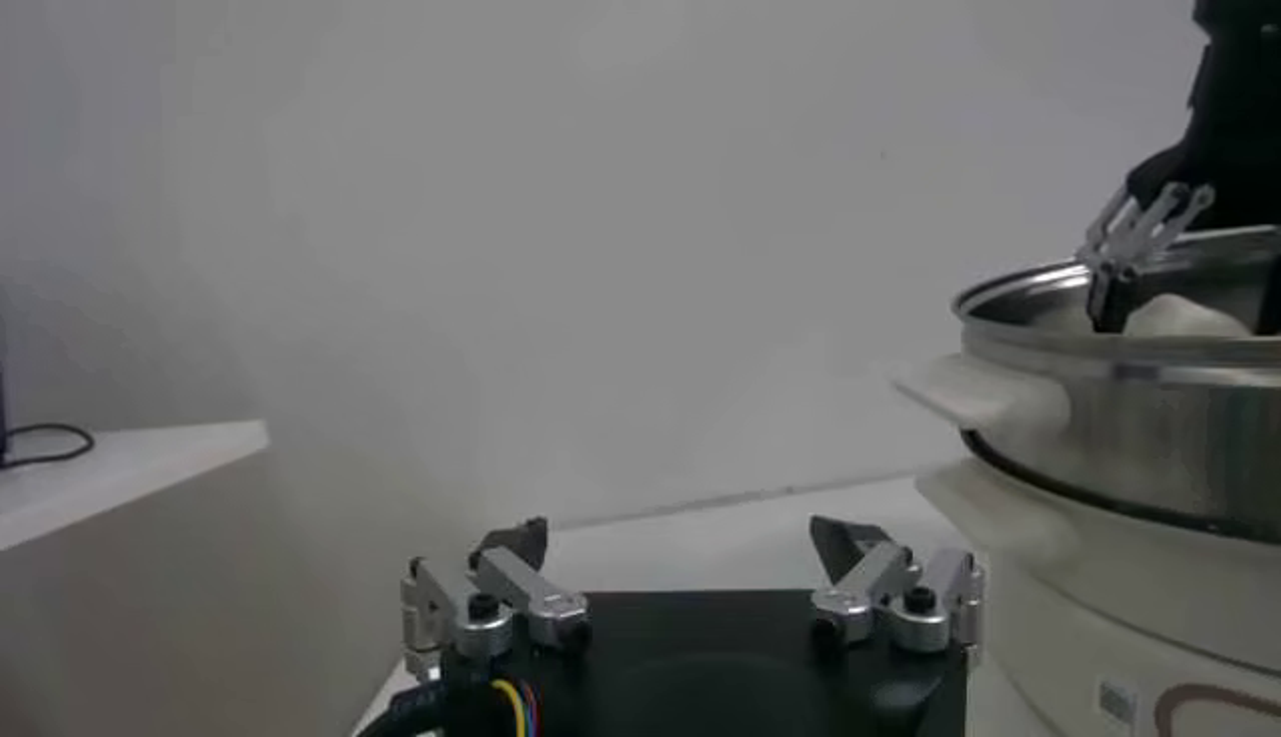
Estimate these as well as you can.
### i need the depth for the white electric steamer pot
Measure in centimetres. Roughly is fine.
~26 centimeters

